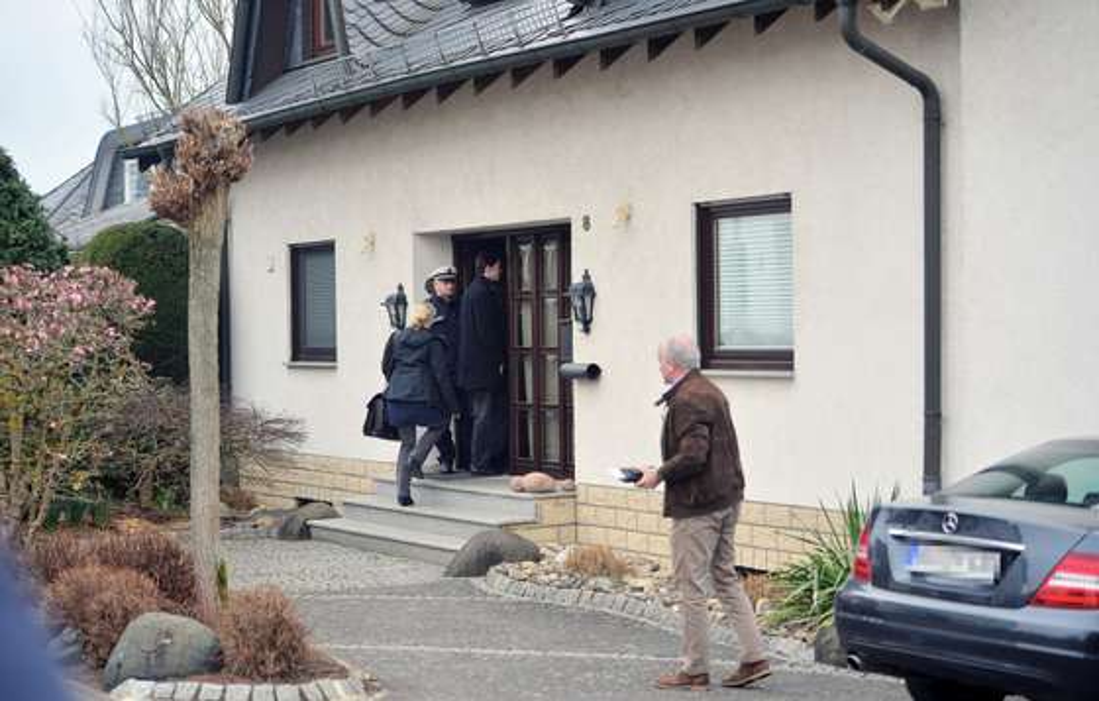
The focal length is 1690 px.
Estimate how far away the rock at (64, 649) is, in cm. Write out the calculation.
Edges: (66, 626), (66, 667)
Actual size ≈ 20.1 cm
Size in the image = 667 - 626 = 41 px
Distance from the camera = focal length · actual size / size in the image = 1690 · 20.1 / 41 = 828.5 cm
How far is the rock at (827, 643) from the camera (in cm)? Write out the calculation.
Edges: (830, 624), (830, 665)
Actual size ≈ 20.9 cm
Size in the image = 665 - 624 = 41 px
Distance from the camera = focal length · actual size / size in the image = 1690 · 20.9 / 41 = 861.5 cm
